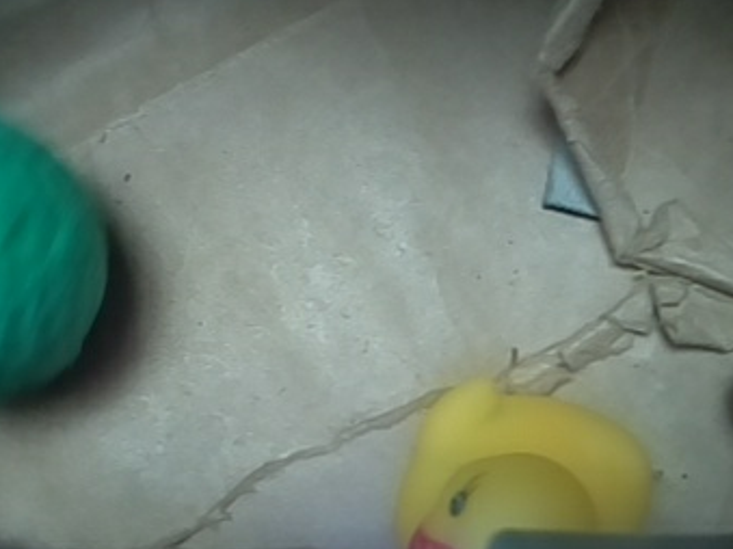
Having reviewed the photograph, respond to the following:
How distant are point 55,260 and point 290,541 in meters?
0.051

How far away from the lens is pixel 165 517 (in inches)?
4.07

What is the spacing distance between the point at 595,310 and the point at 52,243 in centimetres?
7.5

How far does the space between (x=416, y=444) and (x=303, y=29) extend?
67mm

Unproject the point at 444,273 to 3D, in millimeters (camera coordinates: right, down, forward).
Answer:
(12, 0, 108)

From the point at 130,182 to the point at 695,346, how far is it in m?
0.089

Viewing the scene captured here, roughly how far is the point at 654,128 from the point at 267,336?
66 millimetres

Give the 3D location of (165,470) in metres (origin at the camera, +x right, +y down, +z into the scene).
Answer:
(-0.030, 0.029, 0.105)

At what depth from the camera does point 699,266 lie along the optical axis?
102mm

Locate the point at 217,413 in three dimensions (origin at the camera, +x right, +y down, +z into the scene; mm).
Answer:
(-22, 21, 106)

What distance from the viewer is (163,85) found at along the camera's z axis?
116 millimetres

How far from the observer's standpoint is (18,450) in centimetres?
10.7

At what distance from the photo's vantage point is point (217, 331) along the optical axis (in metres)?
0.109

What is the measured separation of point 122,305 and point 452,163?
0.183 feet

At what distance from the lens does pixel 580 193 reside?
0.354 feet

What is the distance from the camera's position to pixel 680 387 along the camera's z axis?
0.101m

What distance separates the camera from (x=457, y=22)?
11.5 cm

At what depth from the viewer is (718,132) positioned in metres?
0.108
